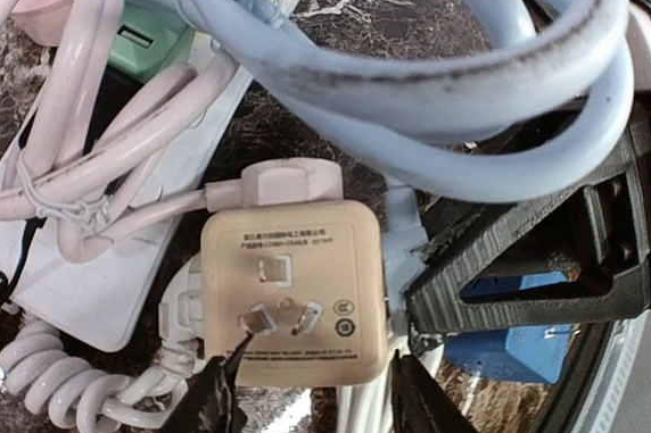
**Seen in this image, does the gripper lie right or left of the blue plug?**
Left.

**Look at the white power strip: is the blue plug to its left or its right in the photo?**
Right.

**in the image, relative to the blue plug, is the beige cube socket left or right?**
Left.

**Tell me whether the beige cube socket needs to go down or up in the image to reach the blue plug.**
Down.

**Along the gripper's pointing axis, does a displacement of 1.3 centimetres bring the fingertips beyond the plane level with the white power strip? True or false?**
False.

